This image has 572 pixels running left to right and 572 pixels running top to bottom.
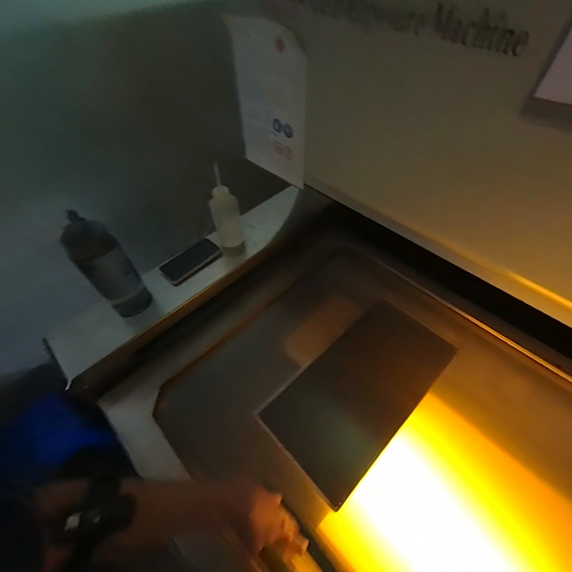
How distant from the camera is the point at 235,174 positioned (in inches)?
31.99

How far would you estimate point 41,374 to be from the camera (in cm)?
108.6

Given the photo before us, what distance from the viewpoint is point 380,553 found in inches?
32.58

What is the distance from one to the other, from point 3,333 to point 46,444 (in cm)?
41.2

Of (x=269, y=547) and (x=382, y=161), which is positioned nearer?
(x=269, y=547)

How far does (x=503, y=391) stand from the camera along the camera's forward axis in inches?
32.82

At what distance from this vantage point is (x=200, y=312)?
77.8 centimetres

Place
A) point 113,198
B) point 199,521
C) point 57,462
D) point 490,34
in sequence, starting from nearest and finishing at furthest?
point 490,34
point 199,521
point 113,198
point 57,462

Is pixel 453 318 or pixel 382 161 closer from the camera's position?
pixel 382 161

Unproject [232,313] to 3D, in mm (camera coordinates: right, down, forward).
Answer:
(-147, 75, 806)

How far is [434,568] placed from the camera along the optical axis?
2.445ft

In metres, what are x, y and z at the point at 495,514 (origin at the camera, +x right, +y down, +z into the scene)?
(0.524, 0.573, 0.737)

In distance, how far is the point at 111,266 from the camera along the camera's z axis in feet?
1.948

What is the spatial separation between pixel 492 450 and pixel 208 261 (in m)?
0.929

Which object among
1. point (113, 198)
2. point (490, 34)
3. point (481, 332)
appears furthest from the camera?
point (481, 332)

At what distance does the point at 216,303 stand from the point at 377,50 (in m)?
0.630

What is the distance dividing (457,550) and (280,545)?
2.001 feet

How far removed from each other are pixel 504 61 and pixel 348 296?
0.684 m

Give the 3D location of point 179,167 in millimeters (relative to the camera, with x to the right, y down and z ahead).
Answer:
(-247, -276, 683)

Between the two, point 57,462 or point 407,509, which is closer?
point 407,509

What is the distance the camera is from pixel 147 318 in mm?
727

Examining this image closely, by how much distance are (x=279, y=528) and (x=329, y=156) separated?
2.137 ft

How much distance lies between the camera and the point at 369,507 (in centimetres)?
90.5
